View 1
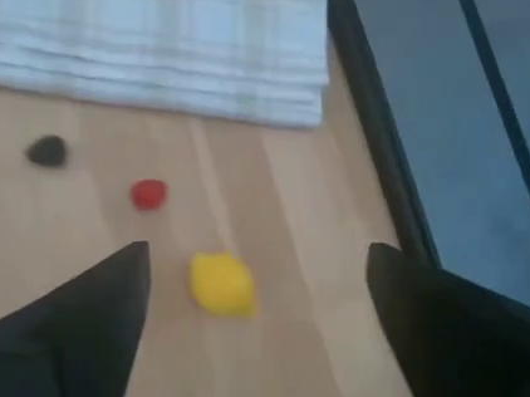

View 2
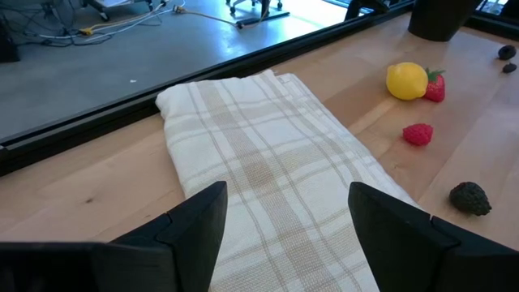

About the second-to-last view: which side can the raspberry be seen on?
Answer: Left
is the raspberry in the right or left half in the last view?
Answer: Right
